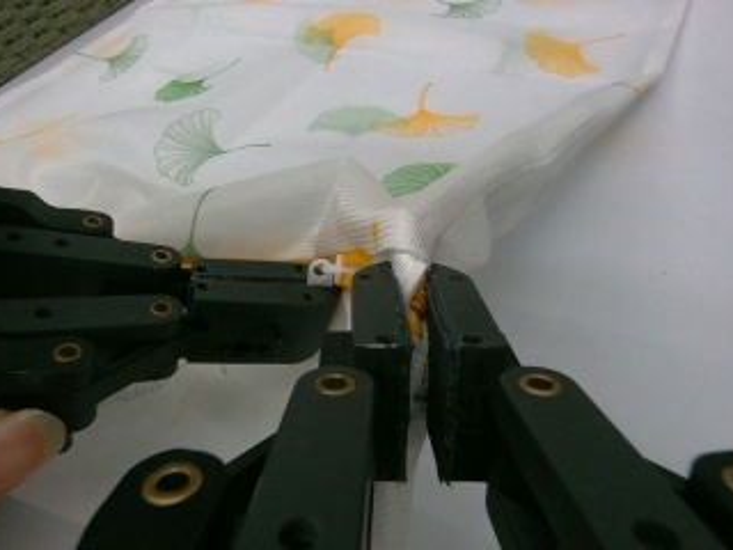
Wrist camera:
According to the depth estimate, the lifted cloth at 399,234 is 110 mm from the camera.
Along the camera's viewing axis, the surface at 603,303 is 176 mm out.
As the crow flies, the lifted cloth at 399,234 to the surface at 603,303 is 103 mm.
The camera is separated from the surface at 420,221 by 117 mm.
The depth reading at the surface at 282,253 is 161 mm.
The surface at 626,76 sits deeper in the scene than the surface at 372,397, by 192 mm.
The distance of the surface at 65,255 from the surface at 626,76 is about 270 mm.
